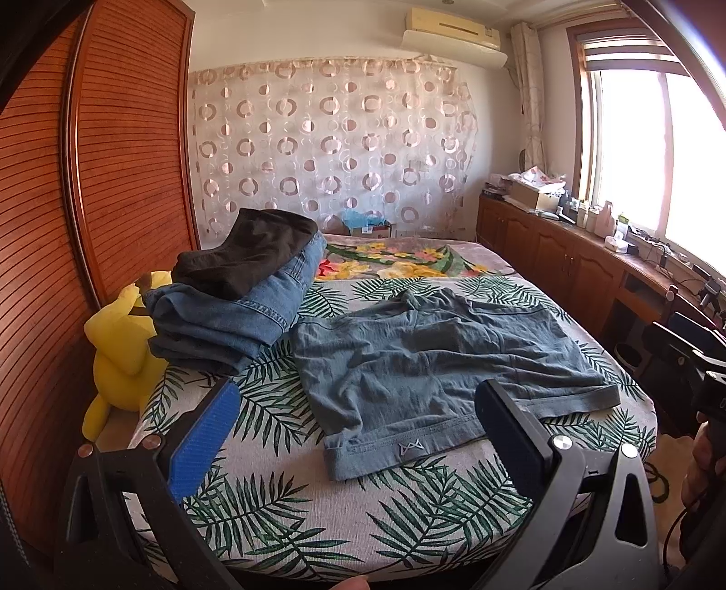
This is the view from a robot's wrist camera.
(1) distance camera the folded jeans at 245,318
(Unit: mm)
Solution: 294mm.
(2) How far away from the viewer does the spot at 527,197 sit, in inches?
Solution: 63in.
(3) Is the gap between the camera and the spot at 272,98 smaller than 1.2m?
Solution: No.
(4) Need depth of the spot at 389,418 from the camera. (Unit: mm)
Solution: 262mm.
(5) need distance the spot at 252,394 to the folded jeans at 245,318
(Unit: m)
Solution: 0.09m.
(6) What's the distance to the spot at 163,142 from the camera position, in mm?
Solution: 781mm.
